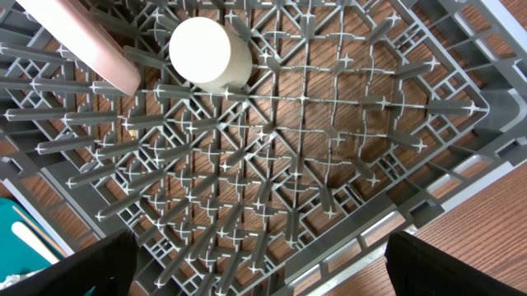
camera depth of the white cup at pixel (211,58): 0.239 metres
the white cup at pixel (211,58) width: 0.057 metres
